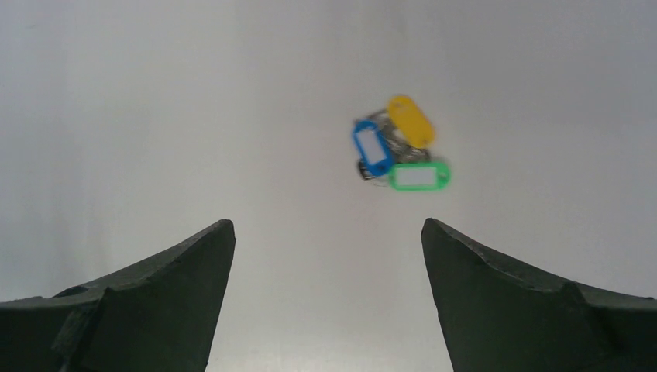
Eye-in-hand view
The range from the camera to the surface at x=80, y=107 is 35.3 centimetres.
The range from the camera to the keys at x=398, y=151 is 27.2 centimetres.
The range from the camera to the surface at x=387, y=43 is 28.3 centimetres.
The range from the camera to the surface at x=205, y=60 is 32.2 centimetres.
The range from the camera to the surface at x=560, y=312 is 6.0 centimetres.
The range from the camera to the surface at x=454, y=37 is 27.1 centimetres.
